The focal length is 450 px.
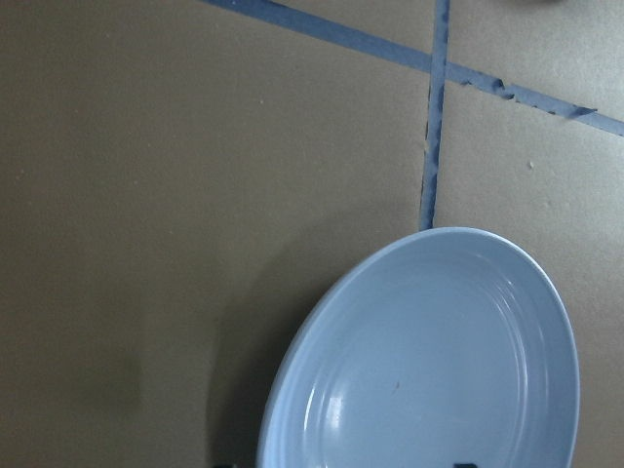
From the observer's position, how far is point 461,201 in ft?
0.829

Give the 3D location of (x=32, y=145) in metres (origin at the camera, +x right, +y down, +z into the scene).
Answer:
(-0.098, -0.032, 0.159)

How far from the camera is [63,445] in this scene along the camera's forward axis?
0.542ft

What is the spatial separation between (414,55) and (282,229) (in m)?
0.117

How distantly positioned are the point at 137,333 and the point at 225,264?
1.71 inches

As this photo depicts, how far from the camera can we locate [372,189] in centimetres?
22.5

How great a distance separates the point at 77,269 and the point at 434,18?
0.692 ft

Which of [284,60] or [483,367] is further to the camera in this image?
[483,367]

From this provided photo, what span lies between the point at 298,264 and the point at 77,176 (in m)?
0.096

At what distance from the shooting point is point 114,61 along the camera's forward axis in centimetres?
17.0

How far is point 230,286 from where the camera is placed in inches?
7.58

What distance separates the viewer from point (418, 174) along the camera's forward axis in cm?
23.8

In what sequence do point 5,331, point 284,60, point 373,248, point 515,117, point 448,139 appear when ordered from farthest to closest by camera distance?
point 515,117
point 448,139
point 373,248
point 284,60
point 5,331

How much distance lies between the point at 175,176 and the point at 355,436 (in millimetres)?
145

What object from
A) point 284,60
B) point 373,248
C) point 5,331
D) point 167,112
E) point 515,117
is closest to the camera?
point 5,331

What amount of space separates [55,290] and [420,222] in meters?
0.170

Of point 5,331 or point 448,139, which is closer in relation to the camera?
point 5,331

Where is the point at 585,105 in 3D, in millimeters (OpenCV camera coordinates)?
(182, -87, 301)

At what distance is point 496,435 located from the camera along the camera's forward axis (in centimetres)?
26.3

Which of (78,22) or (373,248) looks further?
(373,248)

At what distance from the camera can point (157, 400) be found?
0.180 meters

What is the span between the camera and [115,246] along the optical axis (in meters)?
0.172

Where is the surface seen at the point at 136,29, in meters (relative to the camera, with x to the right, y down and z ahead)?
(-0.067, -0.079, 0.173)
